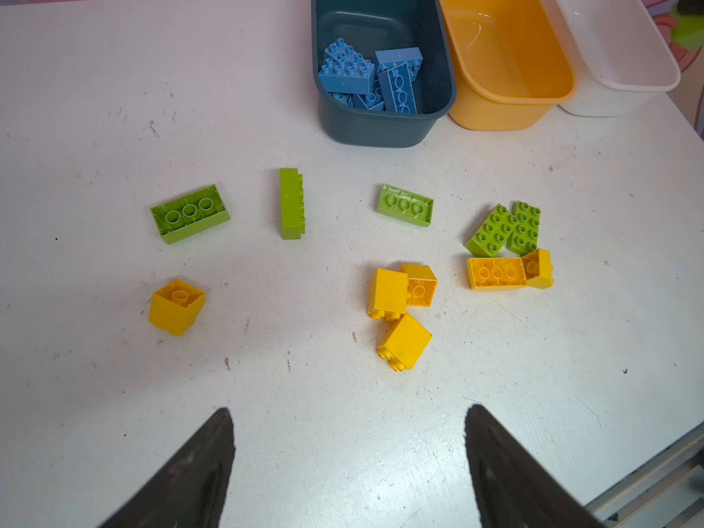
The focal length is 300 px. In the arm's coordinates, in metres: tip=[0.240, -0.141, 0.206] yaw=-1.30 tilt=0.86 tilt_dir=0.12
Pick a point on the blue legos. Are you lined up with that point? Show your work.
Blue legos: pixel (348, 76)
Going straight down, the gripper lands at: (308, 400)
Offset right in the image ~ 0.032 m
Offset up in the image ~ 0.332 m
Image right, in the arm's axes = (cos(yaw), sin(yaw)) = (cos(-1.30), sin(-1.30)) = (0.267, -0.964)
Image up, in the arm's axes = (-sin(yaw), cos(yaw)) = (0.964, 0.267)
Move = offset right * image right + offset up * image up = 0.032 * (0.267, -0.964) + 0.332 * (0.964, 0.267) = (0.329, 0.058) m
Target = tip + move = (0.240, -0.141) + (0.329, 0.058) = (0.569, -0.083) m
Length of the move = sqrt(0.329**2 + 0.058**2) = 0.334 m
Lined up (within 0.02 m)? 0.334 >= 0.02, so no
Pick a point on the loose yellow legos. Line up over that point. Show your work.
Loose yellow legos: pixel (400, 340)
Going straight down, the gripper lands at: (308, 400)
Offset right in the image ~ 0.081 m
Offset up in the image ~ 0.048 m
Image right, in the arm's axes = (cos(yaw), sin(yaw)) = (cos(-1.30), sin(-1.30)) = (0.267, -0.964)
Image up, in the arm's axes = (-sin(yaw), cos(yaw)) = (0.964, 0.267)
Move = offset right * image right + offset up * image up = 0.081 * (0.267, -0.964) + 0.048 * (0.964, 0.267) = (0.068, -0.065) m
Target = tip + move = (0.240, -0.141) + (0.068, -0.065) = (0.308, -0.206) m
Length of the move = sqrt(0.068**2 + (-0.065)**2) = 0.094 m
Already lined up (within 0.02 m)? 0.094 >= 0.02, so no
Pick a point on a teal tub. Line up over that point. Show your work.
Teal tub: pixel (372, 130)
Going straight down, the gripper lands at: (308, 400)
Offset right in the image ~ 0.061 m
Offset up in the image ~ 0.265 m
Image right, in the arm's axes = (cos(yaw), sin(yaw)) = (cos(-1.30), sin(-1.30)) = (0.267, -0.964)
Image up, in the arm's axes = (-sin(yaw), cos(yaw)) = (0.964, 0.267)
Move = offset right * image right + offset up * image up = 0.061 * (0.267, -0.964) + 0.265 * (0.964, 0.267) = (0.272, 0.012) m
Target = tip + move = (0.240, -0.141) + (0.272, 0.012) = (0.512, -0.129) m
Length of the move = sqrt(0.272**2 + 0.012**2) = 0.272 m
Already lined up (within 0.02 m)? 0.272 >= 0.02, so no
